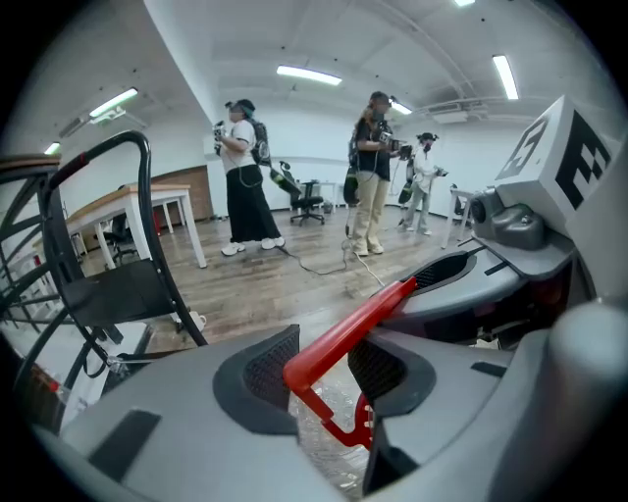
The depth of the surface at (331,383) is 0.46 metres.
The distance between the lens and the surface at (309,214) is 2.75 metres.
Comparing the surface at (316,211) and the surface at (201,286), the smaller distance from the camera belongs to the surface at (201,286).
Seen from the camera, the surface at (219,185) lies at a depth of 3.21 metres.
